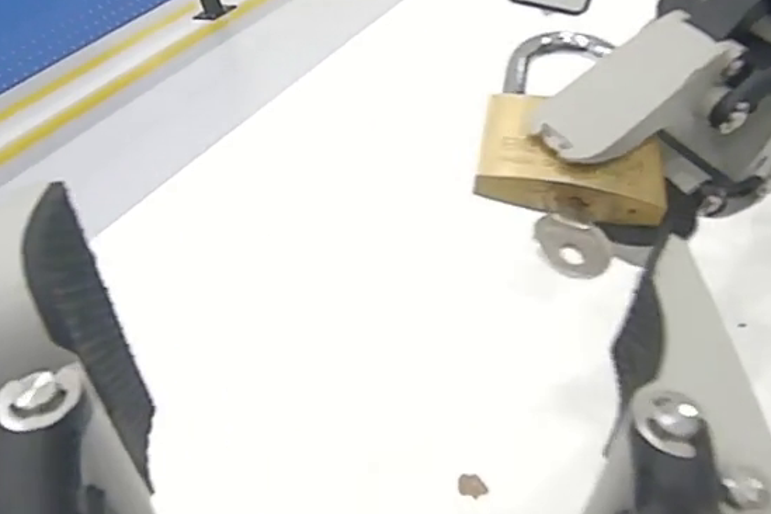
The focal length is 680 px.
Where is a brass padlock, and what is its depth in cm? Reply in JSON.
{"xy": [569, 167], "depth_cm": 15.9}
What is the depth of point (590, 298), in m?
0.369
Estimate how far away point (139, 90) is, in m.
2.223
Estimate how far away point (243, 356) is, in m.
0.385
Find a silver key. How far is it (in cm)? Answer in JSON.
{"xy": [576, 245], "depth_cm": 16.0}
